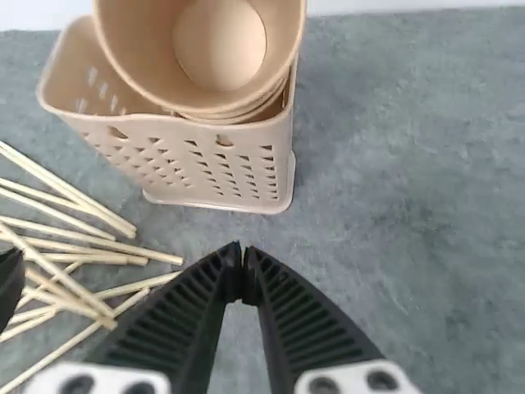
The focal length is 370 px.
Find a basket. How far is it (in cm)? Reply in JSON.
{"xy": [213, 163], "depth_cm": 24.8}
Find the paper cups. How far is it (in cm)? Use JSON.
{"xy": [218, 40], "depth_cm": 20.9}
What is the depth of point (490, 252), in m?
0.318
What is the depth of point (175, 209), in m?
0.350
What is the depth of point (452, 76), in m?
0.389
